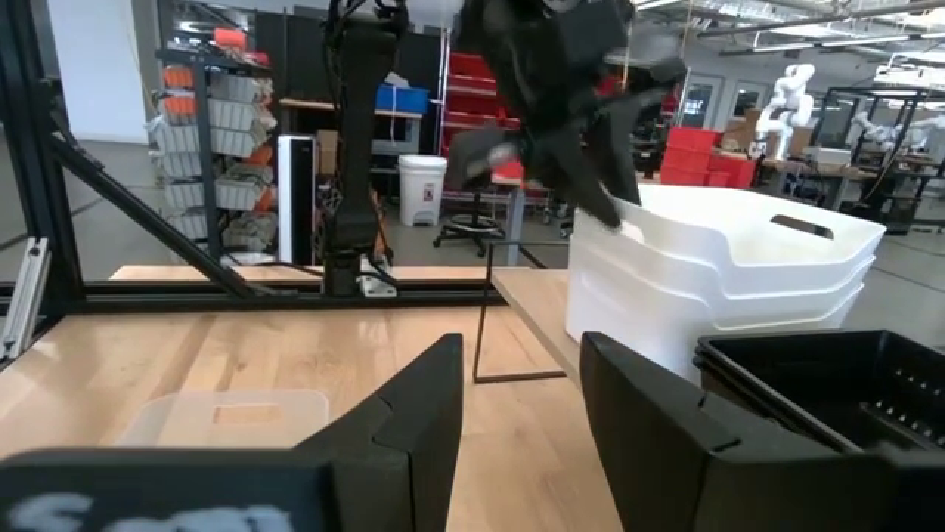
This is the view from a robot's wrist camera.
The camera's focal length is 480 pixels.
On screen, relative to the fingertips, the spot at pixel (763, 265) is higher.
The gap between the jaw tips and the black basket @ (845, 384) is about 31.1 cm.
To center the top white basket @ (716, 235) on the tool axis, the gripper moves 13.0 cm to the right and 2.3 cm down.
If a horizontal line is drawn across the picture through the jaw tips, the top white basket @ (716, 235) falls above it.
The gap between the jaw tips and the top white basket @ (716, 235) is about 21.5 cm.
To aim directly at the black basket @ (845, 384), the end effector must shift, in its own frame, down.
